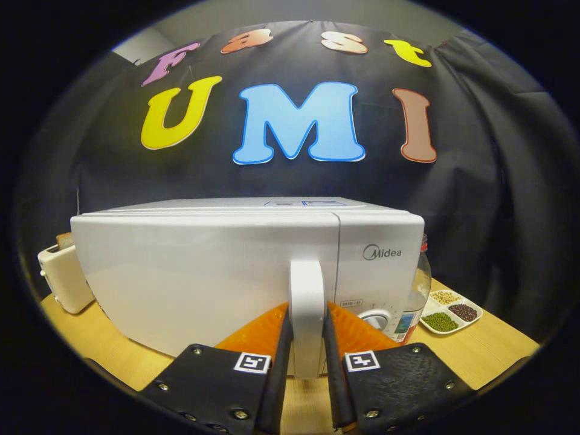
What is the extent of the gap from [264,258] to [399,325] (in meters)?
0.179

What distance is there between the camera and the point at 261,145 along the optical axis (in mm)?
477

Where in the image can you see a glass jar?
[417,290]

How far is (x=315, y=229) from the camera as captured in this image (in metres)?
0.119

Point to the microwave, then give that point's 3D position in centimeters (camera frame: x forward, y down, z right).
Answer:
[206, 272], at (12.3, 4.3, -5.8)

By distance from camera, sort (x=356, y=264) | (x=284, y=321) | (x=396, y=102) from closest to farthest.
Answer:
(x=284, y=321), (x=356, y=264), (x=396, y=102)

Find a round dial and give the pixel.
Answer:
(377,319)

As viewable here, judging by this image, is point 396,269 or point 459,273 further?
point 459,273

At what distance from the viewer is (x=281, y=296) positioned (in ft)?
0.407

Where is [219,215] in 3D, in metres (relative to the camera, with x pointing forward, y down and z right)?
(0.124, -0.001, -0.047)

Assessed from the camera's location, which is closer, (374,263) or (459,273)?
(374,263)

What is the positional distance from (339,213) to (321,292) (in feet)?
0.193

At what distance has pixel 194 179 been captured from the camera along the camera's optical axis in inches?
19.41

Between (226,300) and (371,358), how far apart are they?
4.15 inches

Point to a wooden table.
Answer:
[483, 357]

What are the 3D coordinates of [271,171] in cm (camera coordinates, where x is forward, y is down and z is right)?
(48.4, -13.1, -4.7)

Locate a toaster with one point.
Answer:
(63, 278)

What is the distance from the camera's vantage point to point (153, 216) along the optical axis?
12.6 cm

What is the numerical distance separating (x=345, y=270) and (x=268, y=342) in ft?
0.236

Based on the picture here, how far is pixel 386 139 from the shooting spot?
1.519 ft

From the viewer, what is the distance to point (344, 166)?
474 millimetres

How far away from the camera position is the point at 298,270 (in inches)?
4.50
